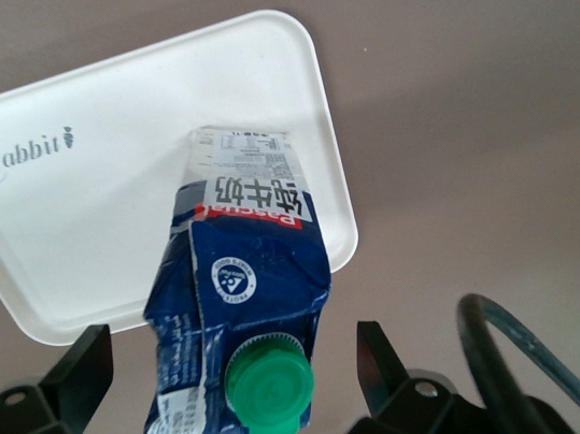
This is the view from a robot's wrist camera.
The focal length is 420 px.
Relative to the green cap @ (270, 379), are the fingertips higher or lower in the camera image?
The fingertips are higher in the camera image.
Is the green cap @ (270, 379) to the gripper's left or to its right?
Right, I think.
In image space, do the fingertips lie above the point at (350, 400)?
Yes.
